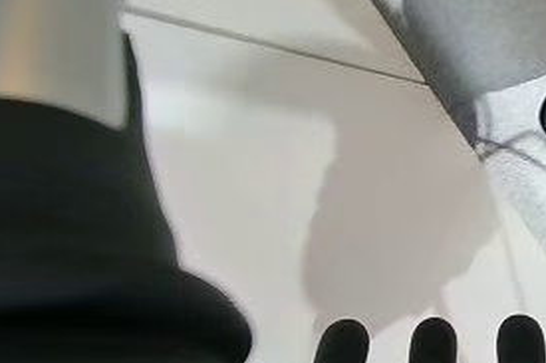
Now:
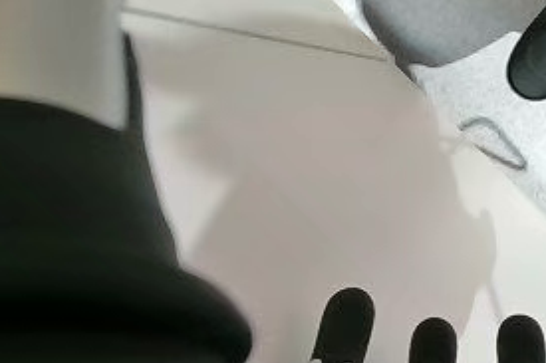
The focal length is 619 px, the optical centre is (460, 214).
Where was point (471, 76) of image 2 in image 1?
[504, 108]
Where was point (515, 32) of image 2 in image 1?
out of view
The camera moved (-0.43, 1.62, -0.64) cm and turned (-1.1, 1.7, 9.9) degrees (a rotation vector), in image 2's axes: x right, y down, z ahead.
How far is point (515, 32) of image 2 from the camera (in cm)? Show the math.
Match in image 1: out of view, so can't triangulate
Depth by eye ≈ 58.8 cm
